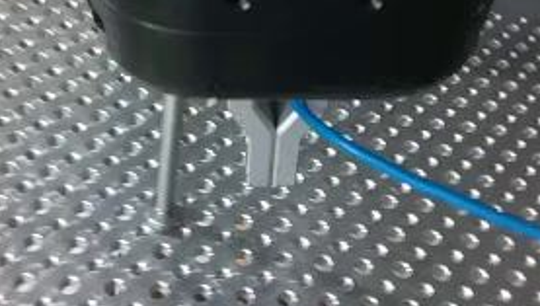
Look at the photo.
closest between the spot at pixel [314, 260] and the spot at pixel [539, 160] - the spot at pixel [314, 260]
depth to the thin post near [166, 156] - 25.5 cm
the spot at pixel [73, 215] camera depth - 28.6 cm
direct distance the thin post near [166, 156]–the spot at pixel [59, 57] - 13.3 cm
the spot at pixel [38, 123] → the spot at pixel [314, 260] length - 16.5 cm
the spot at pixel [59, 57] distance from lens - 34.3 cm
